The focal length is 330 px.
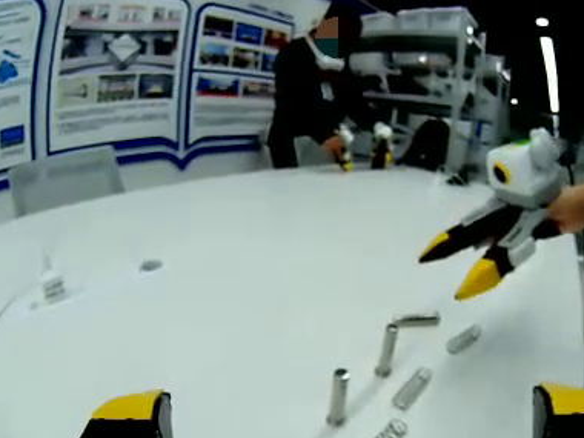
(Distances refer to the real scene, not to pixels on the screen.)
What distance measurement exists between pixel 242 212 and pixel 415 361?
570mm

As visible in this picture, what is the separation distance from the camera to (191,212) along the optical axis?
2.536ft

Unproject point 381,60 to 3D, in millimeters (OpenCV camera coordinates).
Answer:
(947, -1817, 3287)

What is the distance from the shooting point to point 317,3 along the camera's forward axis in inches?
103.77

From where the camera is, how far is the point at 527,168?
26.7cm

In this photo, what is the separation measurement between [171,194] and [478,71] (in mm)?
2703

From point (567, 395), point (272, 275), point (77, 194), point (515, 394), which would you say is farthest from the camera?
point (77, 194)

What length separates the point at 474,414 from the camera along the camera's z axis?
22.2cm

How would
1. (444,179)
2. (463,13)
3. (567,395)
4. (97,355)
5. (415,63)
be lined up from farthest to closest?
(415,63) → (463,13) → (444,179) → (97,355) → (567,395)

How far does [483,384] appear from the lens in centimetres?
25.5

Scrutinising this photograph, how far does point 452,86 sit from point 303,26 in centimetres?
145.4

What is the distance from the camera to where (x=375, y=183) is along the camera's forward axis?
4.094ft

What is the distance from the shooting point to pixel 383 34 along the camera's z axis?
2383mm

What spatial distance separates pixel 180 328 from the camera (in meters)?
0.351

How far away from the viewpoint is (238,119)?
2481mm

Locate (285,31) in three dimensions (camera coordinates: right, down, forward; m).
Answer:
(-0.121, -1.629, 2.508)

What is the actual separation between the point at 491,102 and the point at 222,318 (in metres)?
3.613

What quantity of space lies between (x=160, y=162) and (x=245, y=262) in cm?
188.2

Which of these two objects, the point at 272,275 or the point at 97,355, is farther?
the point at 272,275

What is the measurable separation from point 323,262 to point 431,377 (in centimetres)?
28.9

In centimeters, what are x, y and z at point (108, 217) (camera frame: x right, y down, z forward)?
(-46.5, -1.1, 72.7)

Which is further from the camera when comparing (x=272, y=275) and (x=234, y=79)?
(x=234, y=79)

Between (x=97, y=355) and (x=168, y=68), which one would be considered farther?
(x=168, y=68)
